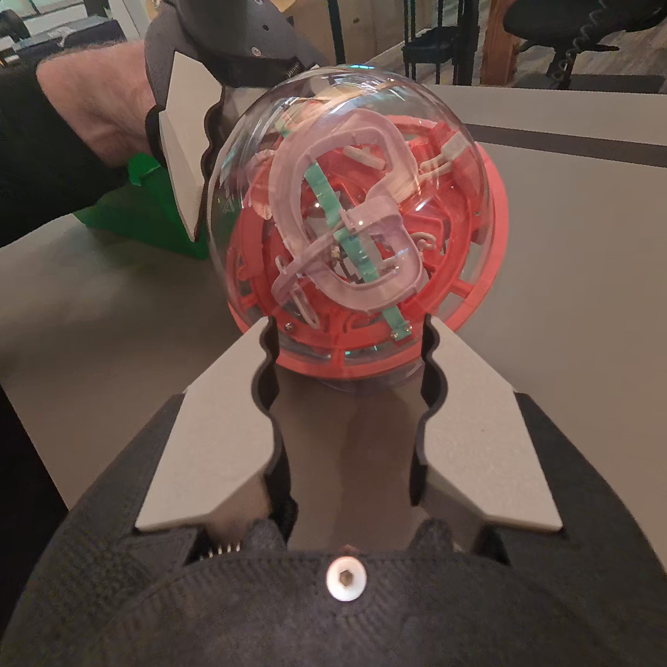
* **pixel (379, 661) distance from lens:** 3.9cm
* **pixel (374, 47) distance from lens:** 330.7cm
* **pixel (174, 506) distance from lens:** 6.3cm
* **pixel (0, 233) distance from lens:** 32.2cm
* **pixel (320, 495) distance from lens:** 19.7cm
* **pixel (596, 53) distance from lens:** 240.2cm
